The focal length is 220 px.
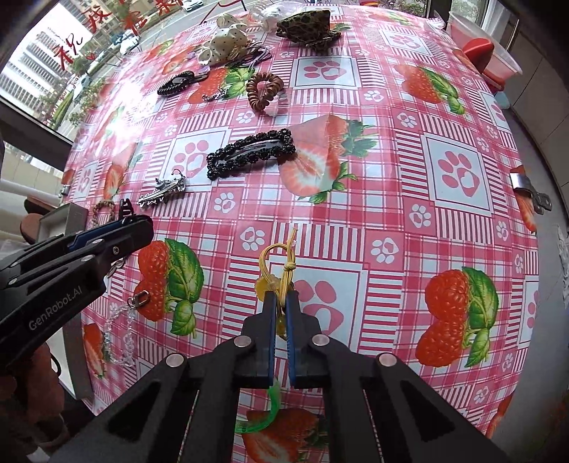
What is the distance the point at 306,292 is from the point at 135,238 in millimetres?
123

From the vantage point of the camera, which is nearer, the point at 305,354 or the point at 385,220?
the point at 305,354

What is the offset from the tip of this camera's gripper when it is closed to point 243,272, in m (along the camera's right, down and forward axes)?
(-0.027, -0.014, 0.033)

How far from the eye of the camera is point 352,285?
0.14 metres

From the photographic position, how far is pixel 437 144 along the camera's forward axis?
5.68 inches

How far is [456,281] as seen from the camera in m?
0.12

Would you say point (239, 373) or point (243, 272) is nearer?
point (239, 373)

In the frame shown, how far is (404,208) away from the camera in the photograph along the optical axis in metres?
0.14

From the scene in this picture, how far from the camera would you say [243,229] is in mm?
168

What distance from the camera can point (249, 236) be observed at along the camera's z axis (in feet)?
0.55

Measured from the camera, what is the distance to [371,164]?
155 mm

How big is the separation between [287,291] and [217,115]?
19.6 cm

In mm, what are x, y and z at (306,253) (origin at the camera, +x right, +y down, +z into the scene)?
(20, 7, 153)

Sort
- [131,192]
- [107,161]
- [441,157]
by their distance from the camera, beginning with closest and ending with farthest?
1. [441,157]
2. [131,192]
3. [107,161]

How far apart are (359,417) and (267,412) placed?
13.6 centimetres

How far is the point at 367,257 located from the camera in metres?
0.14

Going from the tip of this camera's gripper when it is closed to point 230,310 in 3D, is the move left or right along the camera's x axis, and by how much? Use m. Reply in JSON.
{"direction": "left", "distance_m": 0.037}

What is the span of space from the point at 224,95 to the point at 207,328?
24.2 centimetres

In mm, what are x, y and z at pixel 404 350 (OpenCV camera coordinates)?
(91, 77, 124)

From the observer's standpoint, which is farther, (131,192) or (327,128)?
(131,192)

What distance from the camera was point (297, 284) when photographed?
0.493 feet

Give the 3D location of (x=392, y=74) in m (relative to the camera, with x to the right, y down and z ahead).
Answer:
(0.129, -0.190, 0.167)

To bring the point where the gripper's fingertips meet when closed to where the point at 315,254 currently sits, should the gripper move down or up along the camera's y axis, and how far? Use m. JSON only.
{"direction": "up", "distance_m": 0.028}

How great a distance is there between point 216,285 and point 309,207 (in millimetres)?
93

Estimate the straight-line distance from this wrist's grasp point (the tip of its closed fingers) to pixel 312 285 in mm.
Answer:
30

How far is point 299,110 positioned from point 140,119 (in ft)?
0.79

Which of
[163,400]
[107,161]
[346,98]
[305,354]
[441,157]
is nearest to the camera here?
[163,400]
